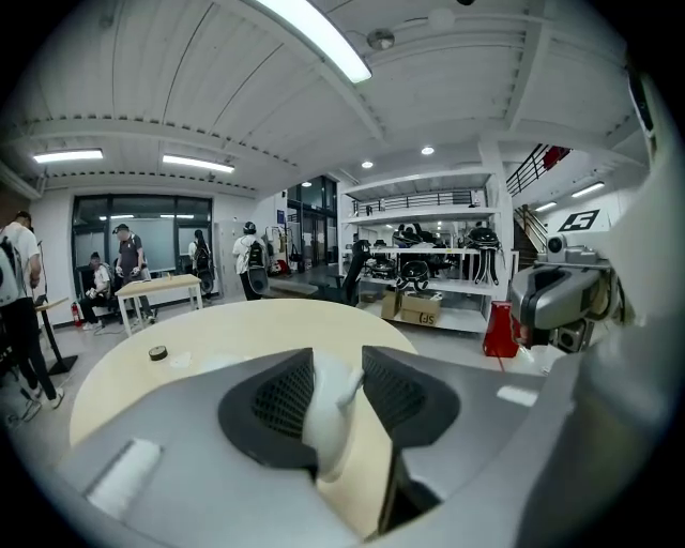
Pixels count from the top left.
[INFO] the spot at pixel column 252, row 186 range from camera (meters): 3.839
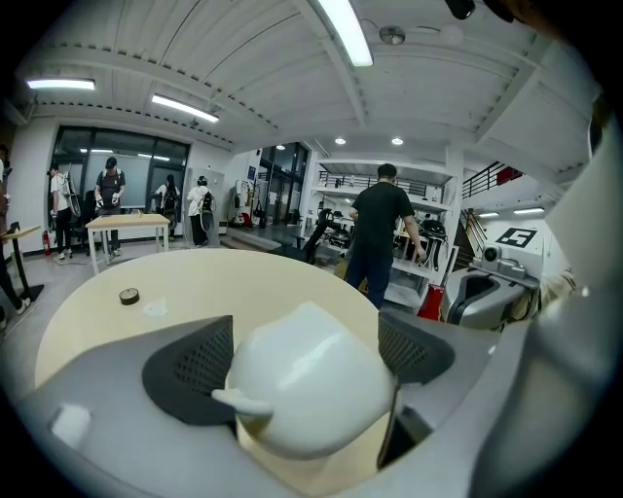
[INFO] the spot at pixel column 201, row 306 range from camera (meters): 0.324
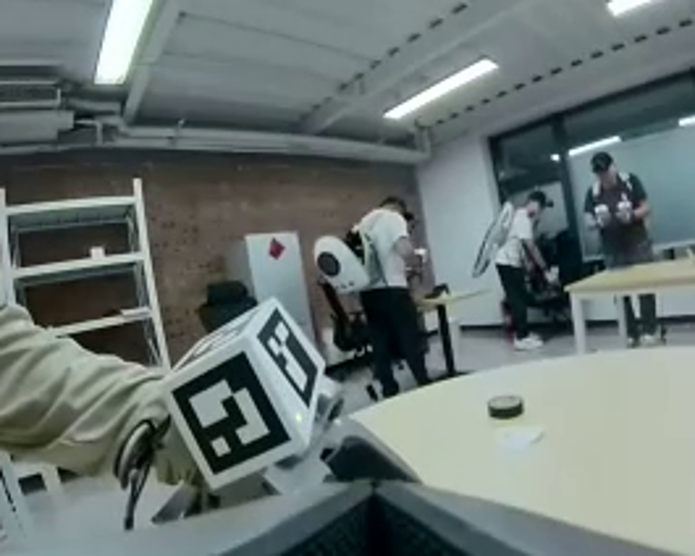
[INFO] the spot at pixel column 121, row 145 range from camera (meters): 3.010
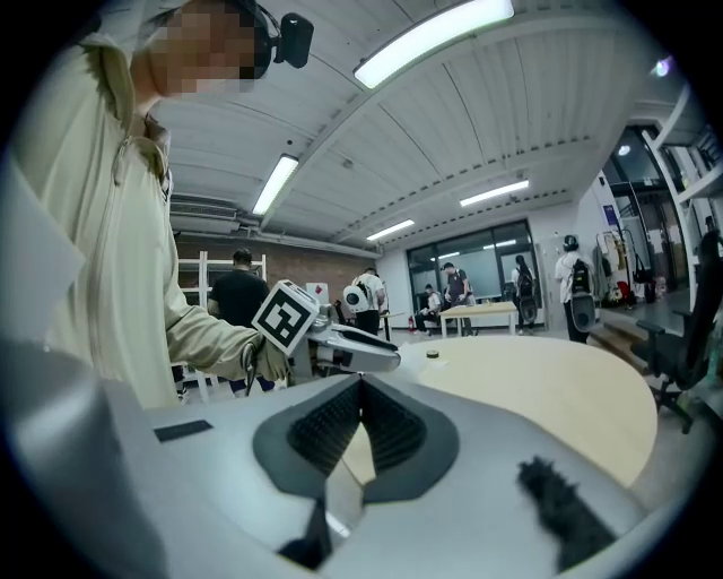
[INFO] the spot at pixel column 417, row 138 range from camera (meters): 1.642
